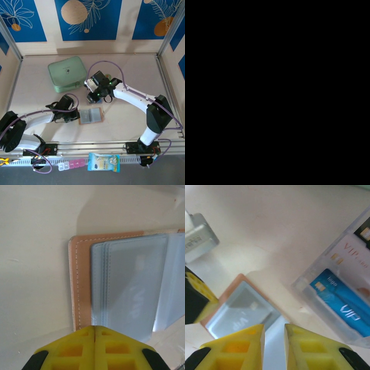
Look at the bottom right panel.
Query: distance gripper fingertips→the box at (x=301, y=289)? (in centimetres)
Result: 12.3 cm
Query: how much do we shift the wrist sideways to center the fingers on the blue card at (x=350, y=310)
(in centimetres)
Result: 8.4 cm to the right
Query: Tell me whether the jaws would still fall short of the blue card at (x=350, y=310) once pushed 3.9 cm along their axis. Write 1 for yes and 0 for no.
Result: 1
